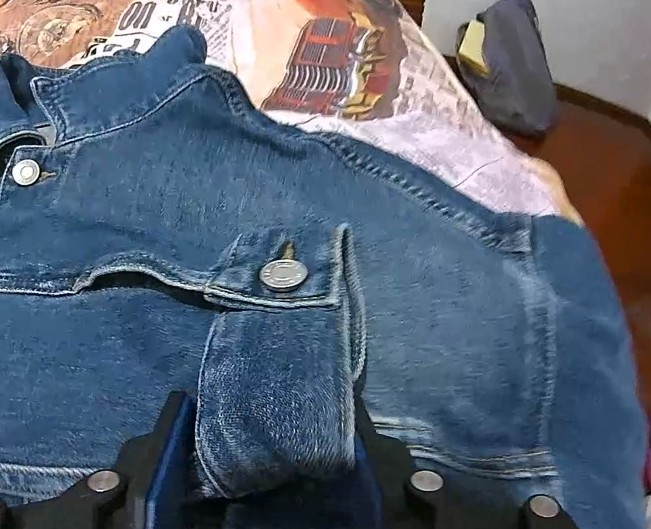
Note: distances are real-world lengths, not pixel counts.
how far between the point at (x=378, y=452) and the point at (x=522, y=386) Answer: About 75 millimetres.
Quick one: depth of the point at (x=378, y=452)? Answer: About 86 millimetres.
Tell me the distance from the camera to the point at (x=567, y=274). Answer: About 165 millimetres.
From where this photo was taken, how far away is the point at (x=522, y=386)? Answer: About 131 millimetres.
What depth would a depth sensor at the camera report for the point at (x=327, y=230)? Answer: About 162 millimetres.
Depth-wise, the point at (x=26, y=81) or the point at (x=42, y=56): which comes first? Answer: The point at (x=26, y=81).
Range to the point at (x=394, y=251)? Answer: About 168 millimetres.
